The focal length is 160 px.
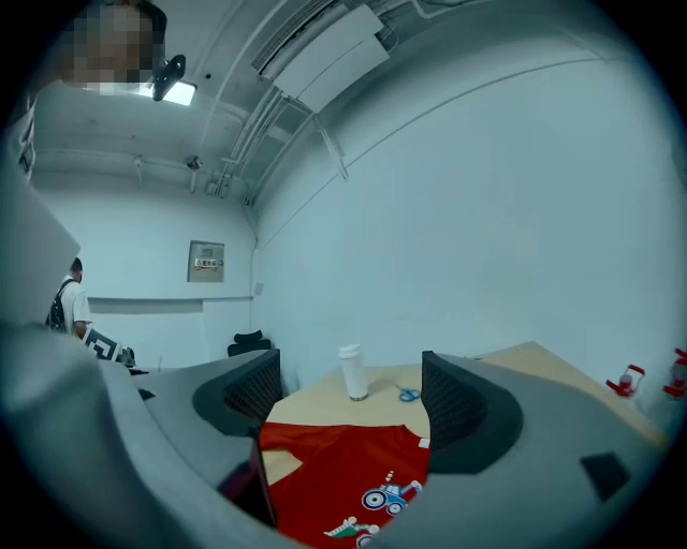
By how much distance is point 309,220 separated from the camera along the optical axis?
4.647 feet

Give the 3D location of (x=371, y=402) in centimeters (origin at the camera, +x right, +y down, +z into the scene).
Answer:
(9.1, 42.7, 45.2)

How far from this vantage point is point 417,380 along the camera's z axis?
20.81 inches

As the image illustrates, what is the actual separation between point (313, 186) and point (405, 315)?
134.8 centimetres

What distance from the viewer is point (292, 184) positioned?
1.67m

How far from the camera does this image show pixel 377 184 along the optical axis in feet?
3.18

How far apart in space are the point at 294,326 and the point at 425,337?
1178 mm

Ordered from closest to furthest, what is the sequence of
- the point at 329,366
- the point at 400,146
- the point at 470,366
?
the point at 470,366, the point at 400,146, the point at 329,366

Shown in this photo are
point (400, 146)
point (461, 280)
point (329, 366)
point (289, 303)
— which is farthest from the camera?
point (289, 303)

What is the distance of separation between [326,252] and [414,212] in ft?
2.28

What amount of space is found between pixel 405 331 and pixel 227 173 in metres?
2.67

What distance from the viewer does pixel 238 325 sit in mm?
1796

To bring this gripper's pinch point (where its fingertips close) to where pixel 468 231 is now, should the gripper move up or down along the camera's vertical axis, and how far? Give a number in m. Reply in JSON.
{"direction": "up", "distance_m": 0.252}

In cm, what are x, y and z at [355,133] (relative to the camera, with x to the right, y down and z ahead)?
(9.5, -117.8, 110.9)

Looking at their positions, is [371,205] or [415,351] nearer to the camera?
[415,351]

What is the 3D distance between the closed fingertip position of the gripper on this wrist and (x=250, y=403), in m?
0.06

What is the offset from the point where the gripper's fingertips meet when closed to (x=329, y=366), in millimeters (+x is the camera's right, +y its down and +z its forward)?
(-114, 674, 1067)

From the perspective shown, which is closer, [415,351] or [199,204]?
[415,351]

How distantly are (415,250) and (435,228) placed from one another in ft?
0.48

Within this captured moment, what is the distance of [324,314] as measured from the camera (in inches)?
48.38

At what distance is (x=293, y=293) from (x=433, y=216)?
4.309 ft

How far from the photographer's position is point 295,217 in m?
1.58

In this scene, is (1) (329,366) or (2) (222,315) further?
(2) (222,315)

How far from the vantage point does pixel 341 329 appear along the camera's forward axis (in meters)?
1.10

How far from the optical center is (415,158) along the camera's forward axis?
79.7cm

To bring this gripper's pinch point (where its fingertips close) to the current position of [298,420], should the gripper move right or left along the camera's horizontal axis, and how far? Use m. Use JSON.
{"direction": "left", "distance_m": 0.135}

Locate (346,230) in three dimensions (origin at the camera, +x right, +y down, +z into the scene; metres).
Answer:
(0.012, -0.311, 1.125)
